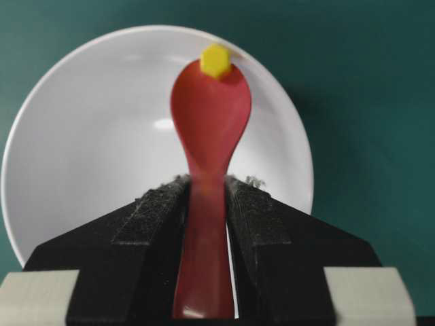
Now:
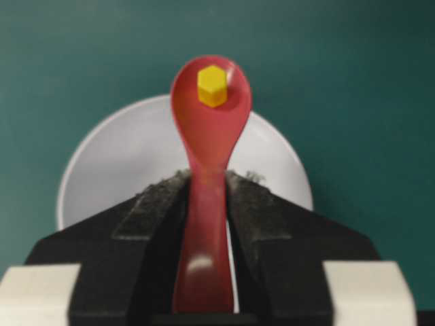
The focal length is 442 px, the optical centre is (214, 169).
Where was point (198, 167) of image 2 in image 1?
moved
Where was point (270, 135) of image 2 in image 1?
[268, 87]
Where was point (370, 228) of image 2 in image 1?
[400, 181]
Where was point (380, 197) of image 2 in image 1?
[421, 141]
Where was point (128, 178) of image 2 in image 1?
[97, 130]
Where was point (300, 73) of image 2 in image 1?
out of view
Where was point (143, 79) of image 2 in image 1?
out of view
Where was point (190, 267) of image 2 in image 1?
moved
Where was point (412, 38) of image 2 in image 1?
out of view
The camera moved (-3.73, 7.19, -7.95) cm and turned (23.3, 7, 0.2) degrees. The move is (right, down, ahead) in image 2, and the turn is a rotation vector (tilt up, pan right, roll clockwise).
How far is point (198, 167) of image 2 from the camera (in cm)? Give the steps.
In image 1: it moved, so can't triangulate
Estimated depth ~ 15.2 cm
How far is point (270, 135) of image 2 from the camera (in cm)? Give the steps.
In image 1: (268, 87)
Lens distortion: small
Corrected for the turn = (268, 87) rotated by (-23.3, -7, -0.2) degrees = (213, 269)
Shift in y = 269 - 135 = 134 px
Pixels from centre = 269 - 169 = 100 px
Depth = (focal length * move down - pixels from centre * move ahead) / shift = (442 * 7.19 - 100 * (-7.95)) / 134 = (3177.98 - (-795)) / 134 = 3972.98 / 134 = 29.6 cm
